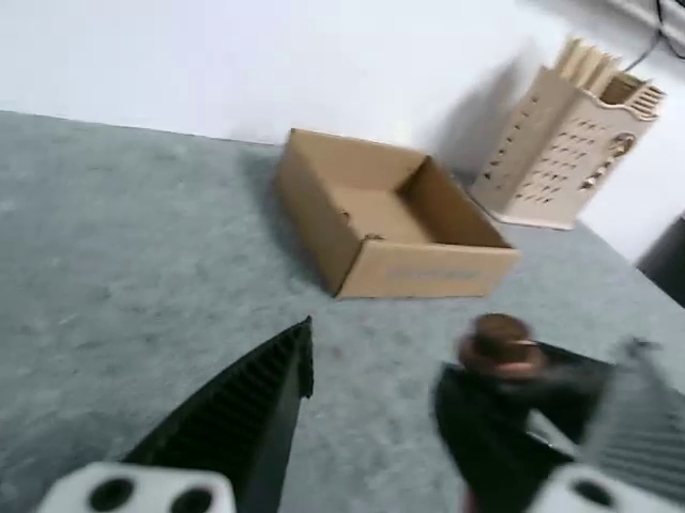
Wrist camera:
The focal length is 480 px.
1. What's the extra depth of pixel (229, 31) beyond pixel (268, 435)? Answer in cm. Tell me briefly.
31.6 cm farther.
2. Say the depth of pixel (338, 483). Answer in cm. Tell me briefly.
Around 22.9 cm.
3. which is deeper pixel (300, 95) or pixel (358, 278)
Tell me briefly.
That's pixel (300, 95).
4. What's the z-distance of pixel (360, 434) from the camera? Answer in cm. Tell me briefly.
Somewhere near 25.4 cm.
5. How far off is pixel (268, 435) from pixel (358, 278)? Answer in cm. Tell me briefly.
Close to 24.0 cm.
6. Estimate the distance between the camera and pixel (439, 20). Answer in cm. Tell me briefly.
Roughly 50.0 cm.
7. what is distance between pixel (229, 31) and pixel (439, 20)
Answer in cm. Tell me briefly.
It's about 22.3 cm.
8. Can you measure pixel (338, 483) to pixel (300, 95)? Answer in cm. Tell me briefly.
Straight line: 37.2 cm.
